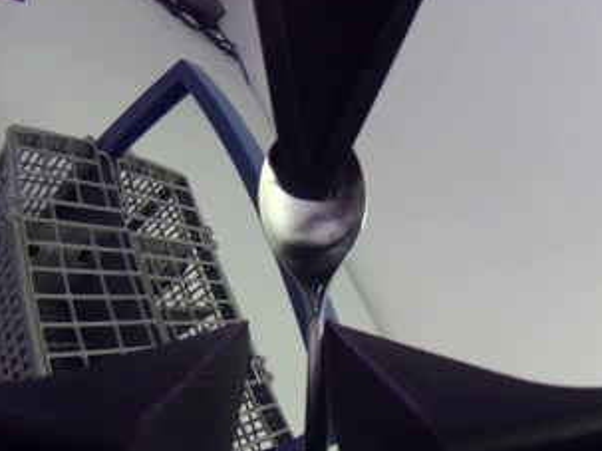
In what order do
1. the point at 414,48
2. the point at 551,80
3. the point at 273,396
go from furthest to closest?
the point at 414,48 > the point at 551,80 > the point at 273,396

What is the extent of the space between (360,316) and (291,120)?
68.4 centimetres

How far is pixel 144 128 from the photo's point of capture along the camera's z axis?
0.264 m

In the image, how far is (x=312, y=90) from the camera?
2.91 inches

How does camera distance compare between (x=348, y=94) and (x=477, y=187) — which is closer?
(x=348, y=94)

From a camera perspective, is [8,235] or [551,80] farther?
[551,80]

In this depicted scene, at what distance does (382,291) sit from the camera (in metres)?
0.770

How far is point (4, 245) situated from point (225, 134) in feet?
0.433

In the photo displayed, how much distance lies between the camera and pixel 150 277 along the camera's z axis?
247mm

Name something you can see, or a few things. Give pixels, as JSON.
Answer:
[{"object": "handle", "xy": [310, 446]}]

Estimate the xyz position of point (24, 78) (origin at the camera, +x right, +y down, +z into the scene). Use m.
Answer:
(-0.303, -0.160, 0.411)

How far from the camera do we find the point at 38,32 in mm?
469

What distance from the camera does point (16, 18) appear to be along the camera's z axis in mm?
446

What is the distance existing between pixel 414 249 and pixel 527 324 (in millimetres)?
231

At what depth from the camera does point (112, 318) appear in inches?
8.14

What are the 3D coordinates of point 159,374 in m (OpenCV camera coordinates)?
(-0.020, 0.022, 0.061)

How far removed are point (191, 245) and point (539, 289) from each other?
56.1 cm

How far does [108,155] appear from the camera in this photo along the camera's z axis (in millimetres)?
269
